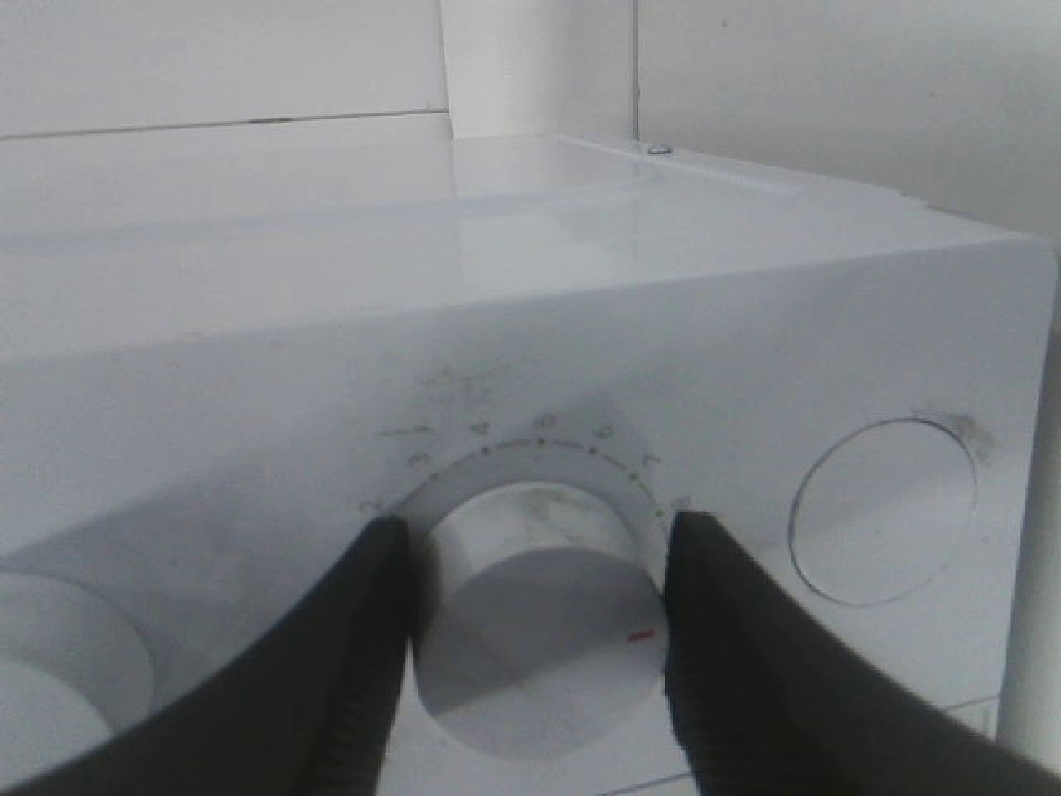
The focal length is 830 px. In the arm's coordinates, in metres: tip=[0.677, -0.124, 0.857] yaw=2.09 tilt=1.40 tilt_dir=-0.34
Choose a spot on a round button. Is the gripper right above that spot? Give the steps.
Round button: at (879, 506)
Where the gripper would land: (531, 580)
Offset right in the image ≈ -0.002 m
Offset up in the image ≈ -0.010 m, ignoring height (the point only appears above the landing spot because of the viewpoint)
Image right, in the arm's axes = (cos(yaw), sin(yaw)) = (cos(2.09), sin(2.09)) = (-0.496, 0.868)
Image up, in the arm's axes = (-sin(yaw), cos(yaw)) = (-0.868, -0.496)
Move = offset right × image right + offset up × image up = -0.002 × (-0.496, 0.868) + (-0.010) × (-0.868, -0.496) = (0.010, 0.003) m
Target = tip + move = (0.677, -0.124) + (0.010, 0.003) = (0.687, -0.121) m
Distance to move = √(0.010² + 0.003²) = 0.010 m
Lined up (within 0.02 m)? 0.010 < 0.02, so yes
